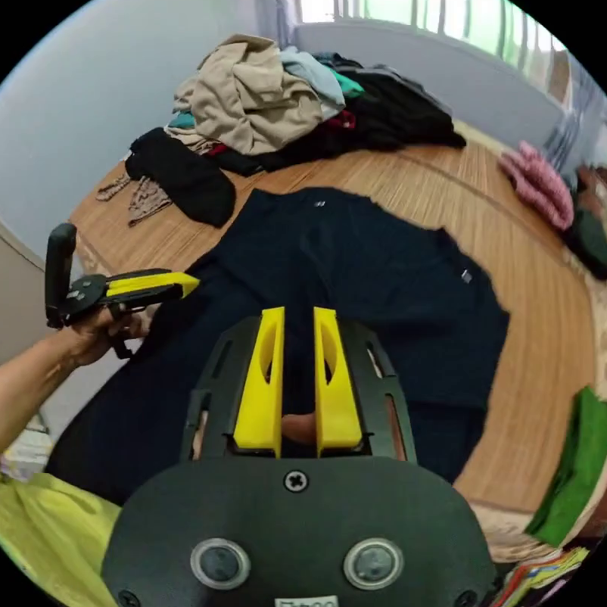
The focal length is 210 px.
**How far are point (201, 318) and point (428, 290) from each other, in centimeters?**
49.9 centimeters

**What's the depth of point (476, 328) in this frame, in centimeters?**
37.9 centimeters

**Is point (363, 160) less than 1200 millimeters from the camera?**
yes

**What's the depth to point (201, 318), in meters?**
0.412 meters

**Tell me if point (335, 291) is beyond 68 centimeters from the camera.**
no

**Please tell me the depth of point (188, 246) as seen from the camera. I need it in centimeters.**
53.3 centimeters

